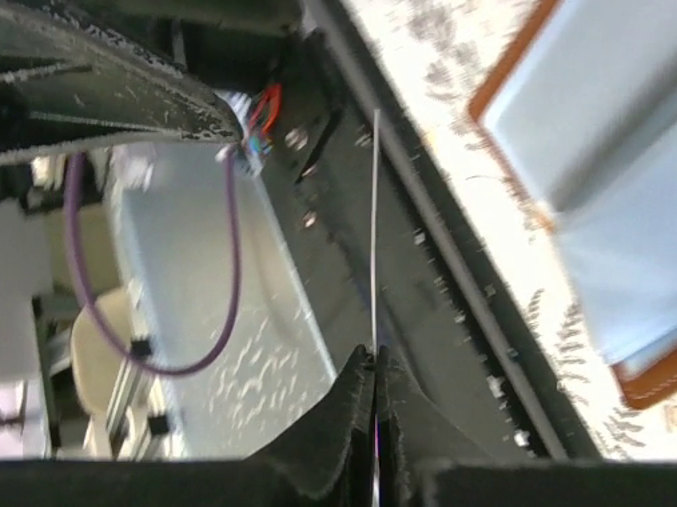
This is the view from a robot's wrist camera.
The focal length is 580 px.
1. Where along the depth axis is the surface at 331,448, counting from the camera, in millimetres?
78 mm
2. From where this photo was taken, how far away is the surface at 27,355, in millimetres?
2170 mm
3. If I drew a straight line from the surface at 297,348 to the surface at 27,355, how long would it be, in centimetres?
208.8 cm
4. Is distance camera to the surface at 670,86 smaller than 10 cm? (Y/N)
N
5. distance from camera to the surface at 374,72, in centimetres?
34.0 cm
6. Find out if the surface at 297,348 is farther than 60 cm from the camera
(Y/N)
N
